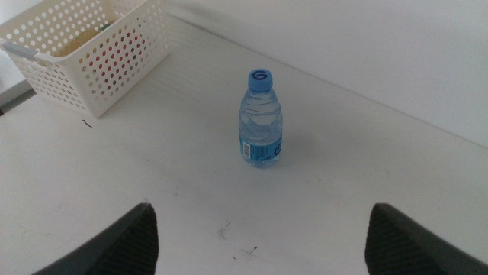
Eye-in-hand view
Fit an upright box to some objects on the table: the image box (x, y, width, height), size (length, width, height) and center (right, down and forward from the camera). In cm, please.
- blue plastic water bottle: [239, 69, 44, 99]; [5.3, 5.1, 17.6]; [2.4, -0.7, 49.4] cm

